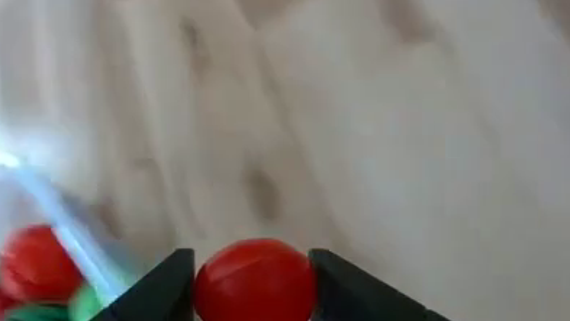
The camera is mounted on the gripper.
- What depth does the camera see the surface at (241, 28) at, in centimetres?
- ~30.4 centimetres.
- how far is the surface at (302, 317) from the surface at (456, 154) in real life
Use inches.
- ~6.2 inches.
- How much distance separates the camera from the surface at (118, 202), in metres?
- ~0.316 metres.
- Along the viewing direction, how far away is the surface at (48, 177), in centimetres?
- ~35.6 centimetres.
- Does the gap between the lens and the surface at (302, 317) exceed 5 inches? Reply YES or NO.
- NO.
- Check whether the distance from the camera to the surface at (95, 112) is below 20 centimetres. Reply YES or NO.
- NO.
